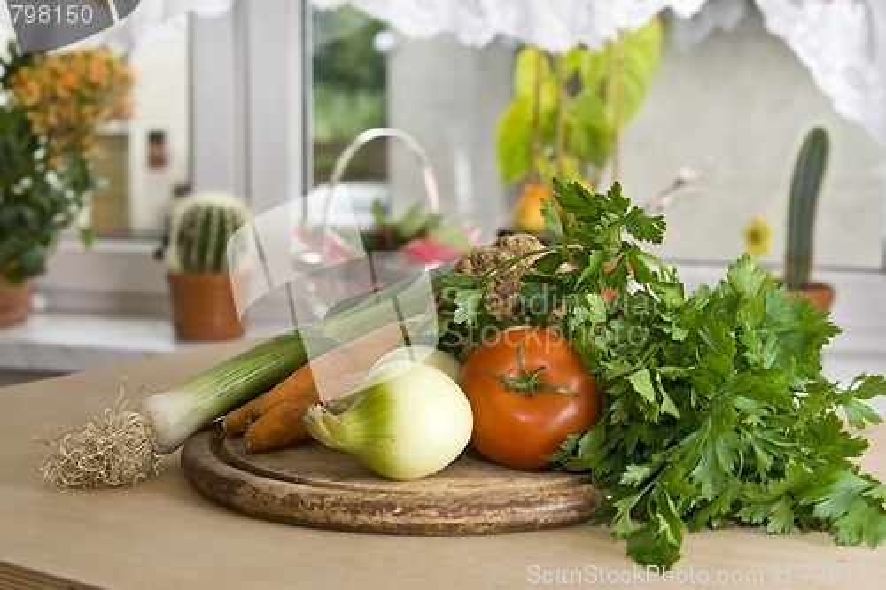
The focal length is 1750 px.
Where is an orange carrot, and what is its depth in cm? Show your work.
Pixel: (318, 371)
Edge pixels: (224, 426), (403, 328)
Span in pixels = √((403 - 224)² + (426 - 328)²) = 204 px
Actual span ≈ 12.8 cm
Depth = focal length × actual span / span in pixels = 1750 × 12.8 / 204 = 109.8 cm
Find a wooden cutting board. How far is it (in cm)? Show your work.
Pixel: (376, 496)
Edge pixels: (185, 472), (596, 507)
Span in pixels = √((596 - 185)² + (507 - 472)²) = 412 px
Actual span ≈ 22.8 cm
Depth = focal length × actual span / span in pixels = 1750 × 22.8 / 412 = 96.8 cm
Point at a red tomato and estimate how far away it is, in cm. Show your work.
Pixel: (525, 399)
Edge pixels: (520, 468), (536, 328)
Span in pixels = √((536 - 520)² + (468 - 328)²) = 141 px
Actual span ≈ 8.0 cm
Depth = focal length × actual span / span in pixels = 1750 × 8.0 / 141 = 99.3 cm
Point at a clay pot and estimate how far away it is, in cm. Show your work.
Pixel: (206, 305)
Edge pixels: (170, 291), (245, 330)
Span in pixels = √((245 - 170)² + (330 - 291)²) = 85 px
Actual span ≈ 9.2 cm
Depth = focal length × actual span / span in pixels = 1750 × 9.2 / 85 = 189.4 cm
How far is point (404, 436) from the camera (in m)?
0.963
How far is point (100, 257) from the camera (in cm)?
213.7
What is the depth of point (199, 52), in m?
2.041
